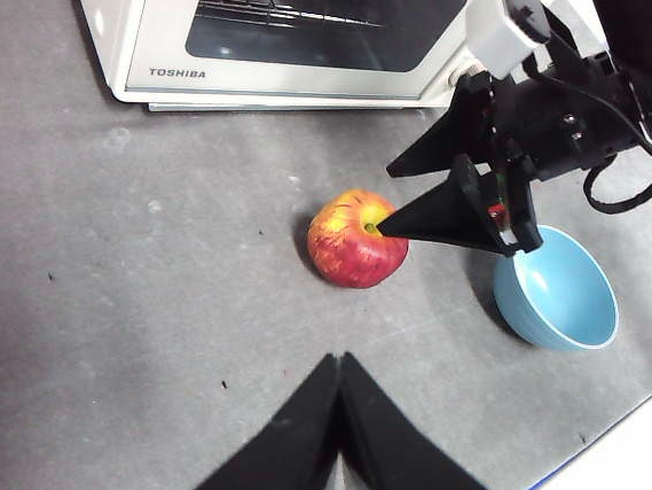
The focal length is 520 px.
Prompt: What depth does the camera see the spot at 190,183 at?
a. 298.6 cm b. 40.4 cm c. 153.2 cm d. 78.6 cm
Response: b.

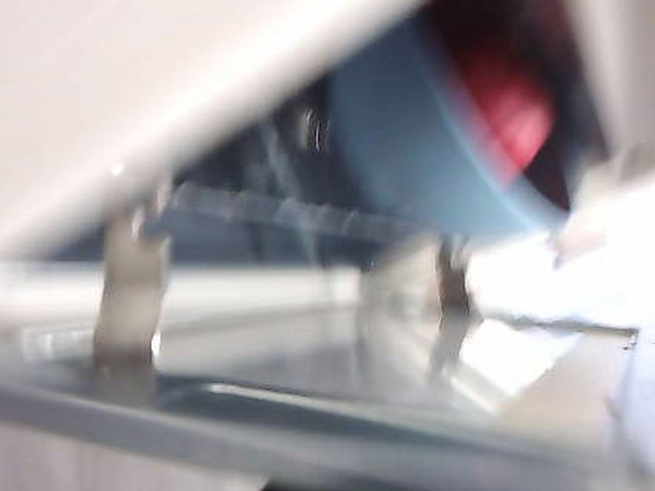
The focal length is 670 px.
Prompt: What depth does the camera see the door seen at 363,420 at?
a. 21.4 cm b. 10.0 cm
Response: b.

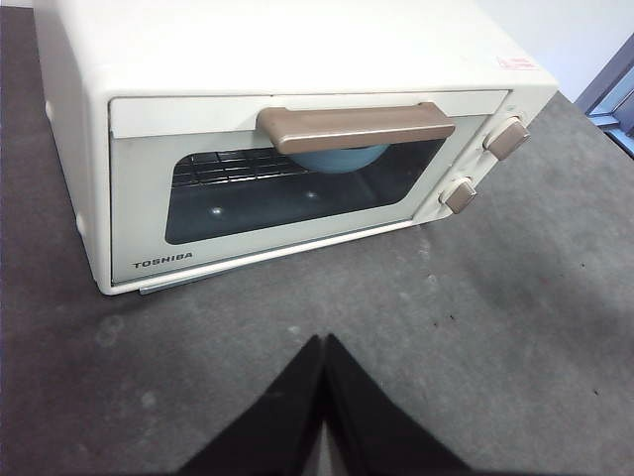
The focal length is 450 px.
Prompt: What depth does the camera see the spot at 456,23 at?
a. 104.9 cm b. 63.1 cm c. 38.0 cm d. 174.2 cm
Response: c.

